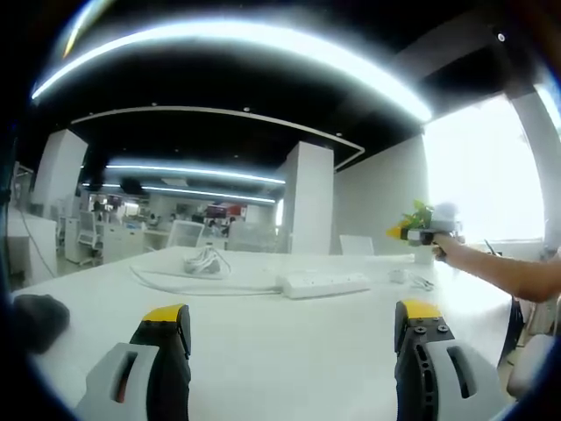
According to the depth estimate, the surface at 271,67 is 1.63 m from the camera.
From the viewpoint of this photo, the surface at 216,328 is 0.17 m away.
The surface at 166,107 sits 2.14 m from the camera.
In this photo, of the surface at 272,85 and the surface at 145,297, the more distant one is the surface at 272,85.
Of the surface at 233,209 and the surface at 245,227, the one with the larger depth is the surface at 233,209.
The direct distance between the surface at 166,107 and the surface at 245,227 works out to 2.64 m.
